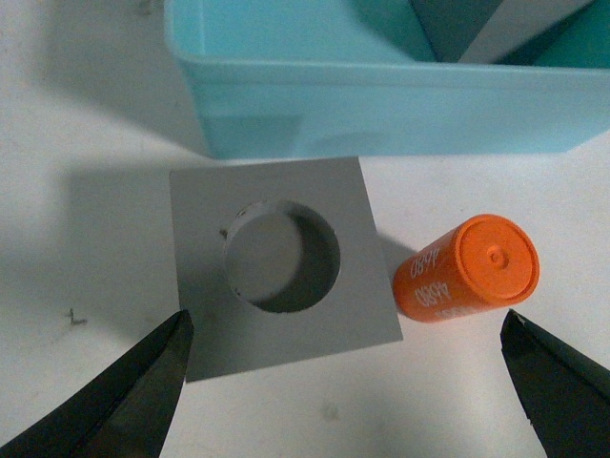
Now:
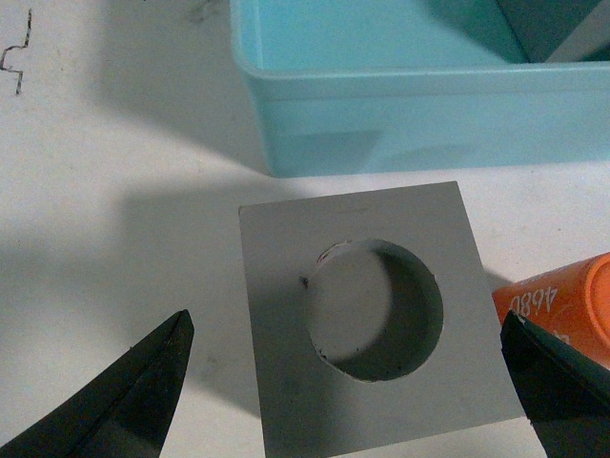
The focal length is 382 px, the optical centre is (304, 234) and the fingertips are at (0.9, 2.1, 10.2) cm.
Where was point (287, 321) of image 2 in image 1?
[207, 265]
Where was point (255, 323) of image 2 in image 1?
[179, 268]
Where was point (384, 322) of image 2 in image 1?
[295, 271]
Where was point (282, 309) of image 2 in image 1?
[203, 255]
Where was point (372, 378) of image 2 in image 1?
[278, 311]
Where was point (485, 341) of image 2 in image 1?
[374, 282]
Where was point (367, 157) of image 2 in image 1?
[293, 141]
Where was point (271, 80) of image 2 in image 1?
[199, 64]
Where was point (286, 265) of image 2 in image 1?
[208, 219]
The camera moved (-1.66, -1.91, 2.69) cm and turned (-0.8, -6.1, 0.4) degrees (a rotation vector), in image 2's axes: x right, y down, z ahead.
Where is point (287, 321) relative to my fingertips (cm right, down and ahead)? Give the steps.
Match in image 1: (207, 265)
Lens distortion: small
With the camera's turn undone = (207, 265) rotated by (0.8, 6.1, -0.4) degrees = (250, 260)
Disparity in y = 260 - 321 = -61 px
Pixels from centre = 260 - 234 = 26 px
Depth = (focal length * move down - pixels from centre * move ahead) / disparity = (382 * (-1.91) - 26 * 2.69) / (-61) = (-729.62 - 69.94) / (-61) = -799.56 / (-61) = 13.1 cm
Right of the camera = (x - centre x) * depth / focal length = (287 - 304) * 13.1 / 382 = -0.6 cm
Down from the camera = (y - centre y) * depth / focal length = (321 - 234) * 13.1 / 382 = 3.0 cm
Offset = (right, down, depth) - fingertips = (-0.6, 3.0, 13.1) - (0.9, 2.1, 10.2) = (-1.5, 0.9, 2.9) cm
Would closing now pinch that exact spot? no
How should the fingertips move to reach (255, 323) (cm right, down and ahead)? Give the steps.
Match in image 1: (179, 268)
Lens distortion: small
With the camera's turn undone = (179, 268) rotated by (0.8, 6.1, -0.4) degrees = (223, 262)
Disparity in y = 262 - 323 = -61 px
Pixels from centre = 262 - 234 = 28 px
Depth = (focal length * move down - pixels from centre * move ahead) / disparity = (382 * (-1.91) - 28 * 2.69) / (-61) = (-729.62 - 75.32) / (-61) = -804.94 / (-61) = 13.2 cm
Right of the camera = (x - centre x) * depth / focal length = (255 - 304) * 13.2 / 382 = -1.7 cm
Down from the camera = (y - centre y) * depth / focal length = (323 - 234) * 13.2 / 382 = 3.1 cm
Offset = (right, down, depth) - fingertips = (-1.7, 3.1, 13.2) - (0.9, 2.1, 10.2) = (-2.6, 1.0, 3.0) cm
Would closing now pinch that exact spot? no
